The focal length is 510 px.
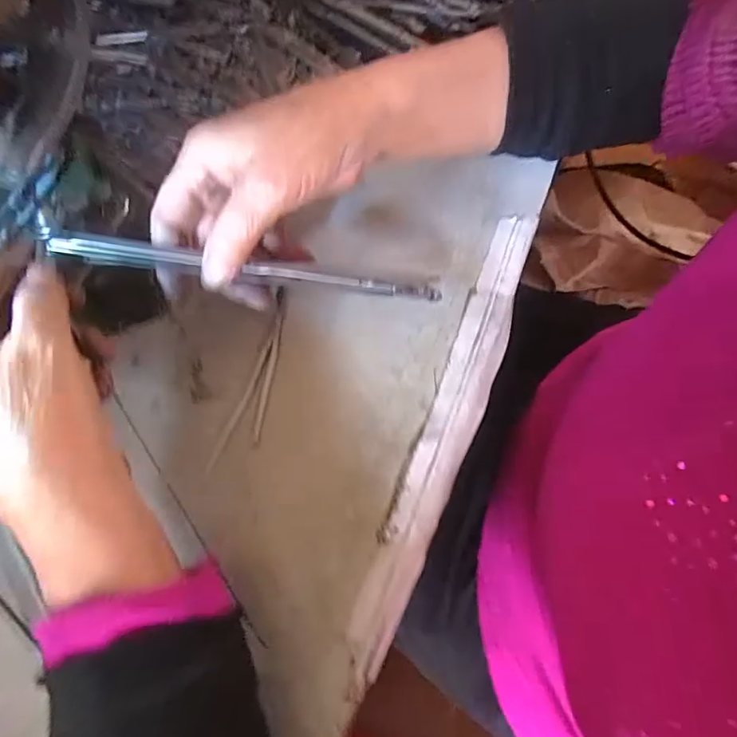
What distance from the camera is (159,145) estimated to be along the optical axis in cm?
32.9

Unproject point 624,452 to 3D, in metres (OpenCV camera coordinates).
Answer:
(0.115, 0.038, 0.230)

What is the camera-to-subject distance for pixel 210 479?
26.0cm

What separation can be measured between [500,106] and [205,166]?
0.512 ft

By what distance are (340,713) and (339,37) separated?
0.394m

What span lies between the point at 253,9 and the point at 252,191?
0.727ft

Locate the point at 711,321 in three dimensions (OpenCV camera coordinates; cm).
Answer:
(15.1, -2.1, 22.5)

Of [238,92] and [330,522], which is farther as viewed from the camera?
[238,92]

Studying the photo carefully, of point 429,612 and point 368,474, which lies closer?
point 368,474

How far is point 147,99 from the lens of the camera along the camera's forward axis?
339 millimetres

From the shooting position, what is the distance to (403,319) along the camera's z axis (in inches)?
11.35

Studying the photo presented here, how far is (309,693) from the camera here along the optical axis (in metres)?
0.226

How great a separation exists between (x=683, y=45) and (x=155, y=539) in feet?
1.136

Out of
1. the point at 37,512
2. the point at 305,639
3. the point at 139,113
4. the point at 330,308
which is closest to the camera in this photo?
the point at 37,512

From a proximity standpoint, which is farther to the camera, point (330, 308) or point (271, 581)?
point (330, 308)

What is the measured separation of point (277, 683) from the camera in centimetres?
22.5

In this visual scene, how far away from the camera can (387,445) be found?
10.53 inches

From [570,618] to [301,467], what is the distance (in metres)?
0.143

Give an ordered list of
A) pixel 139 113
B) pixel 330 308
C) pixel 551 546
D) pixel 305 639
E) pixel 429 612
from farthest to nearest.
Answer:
pixel 429 612 > pixel 139 113 > pixel 330 308 > pixel 551 546 > pixel 305 639

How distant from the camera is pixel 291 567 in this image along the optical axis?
0.245 meters

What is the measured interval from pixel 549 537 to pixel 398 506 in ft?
0.279

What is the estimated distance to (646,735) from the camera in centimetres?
13.6

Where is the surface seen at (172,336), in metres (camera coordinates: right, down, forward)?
(-0.111, -0.018, 0.290)
